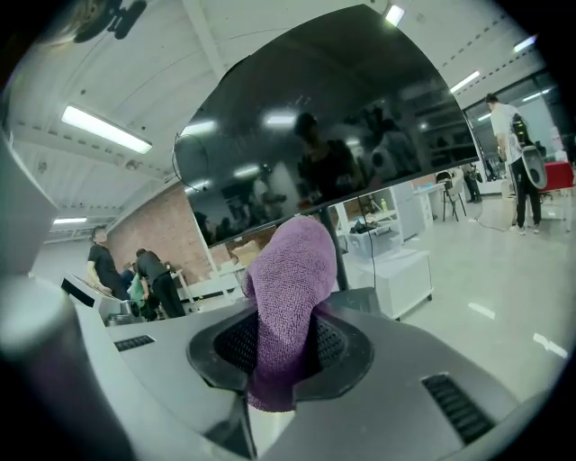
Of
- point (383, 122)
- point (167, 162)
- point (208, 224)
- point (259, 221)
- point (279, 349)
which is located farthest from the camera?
point (167, 162)

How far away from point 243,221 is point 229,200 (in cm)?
11.6

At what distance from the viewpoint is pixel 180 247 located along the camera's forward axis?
97.94 inches

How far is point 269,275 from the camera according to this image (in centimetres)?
9.2

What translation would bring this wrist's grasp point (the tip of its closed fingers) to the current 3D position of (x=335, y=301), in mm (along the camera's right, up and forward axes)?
(215, -241, 414)

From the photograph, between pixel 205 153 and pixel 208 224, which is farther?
pixel 208 224

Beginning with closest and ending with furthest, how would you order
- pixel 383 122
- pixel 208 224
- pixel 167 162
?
pixel 383 122, pixel 208 224, pixel 167 162

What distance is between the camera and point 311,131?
354 millimetres

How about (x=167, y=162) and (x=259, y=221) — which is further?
(x=167, y=162)

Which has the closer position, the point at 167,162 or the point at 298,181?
the point at 298,181

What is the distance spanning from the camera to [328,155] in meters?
0.361

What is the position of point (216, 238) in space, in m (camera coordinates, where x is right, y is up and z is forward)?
(-0.380, -0.036, 0.698)

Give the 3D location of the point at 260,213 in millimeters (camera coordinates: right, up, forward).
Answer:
(-100, 69, 527)

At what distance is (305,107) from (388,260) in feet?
4.093

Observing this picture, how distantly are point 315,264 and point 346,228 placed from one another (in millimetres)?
1928

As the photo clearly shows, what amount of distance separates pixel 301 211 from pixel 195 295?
332.2cm

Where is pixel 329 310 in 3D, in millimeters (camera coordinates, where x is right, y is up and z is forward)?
(30, -54, 83)

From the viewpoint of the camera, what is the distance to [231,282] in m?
2.532

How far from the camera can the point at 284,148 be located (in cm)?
40.2

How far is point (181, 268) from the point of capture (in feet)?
8.274

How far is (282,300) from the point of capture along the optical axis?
8.2 cm

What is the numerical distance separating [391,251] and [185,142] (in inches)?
70.28

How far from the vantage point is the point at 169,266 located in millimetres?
2426

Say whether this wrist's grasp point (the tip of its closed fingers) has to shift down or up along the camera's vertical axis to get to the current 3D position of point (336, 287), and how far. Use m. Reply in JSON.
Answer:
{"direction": "down", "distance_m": 0.217}

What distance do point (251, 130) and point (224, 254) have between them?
2470 millimetres

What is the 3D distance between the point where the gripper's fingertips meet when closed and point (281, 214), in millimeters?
398

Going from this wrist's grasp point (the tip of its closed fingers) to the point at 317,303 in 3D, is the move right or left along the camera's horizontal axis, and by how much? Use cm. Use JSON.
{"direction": "right", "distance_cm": 2.9}
